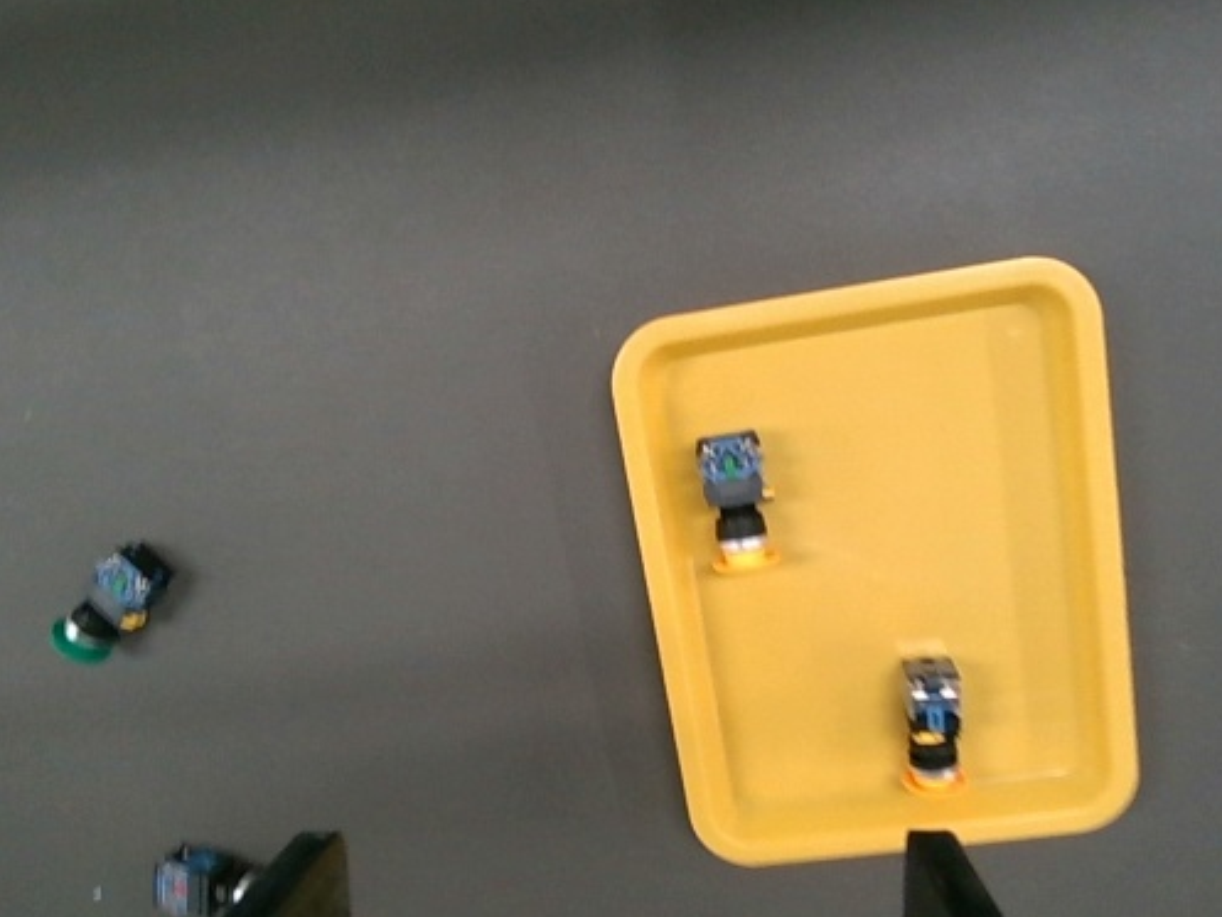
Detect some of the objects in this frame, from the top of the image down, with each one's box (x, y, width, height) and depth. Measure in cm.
- yellow tray: [612, 258, 526, 605], 54.7 cm
- small toy figure: [696, 430, 81, 143], 52.9 cm
- small toy figure: [52, 541, 123, 123], 58.4 cm
- small toy figure: [902, 656, 62, 136], 54.5 cm

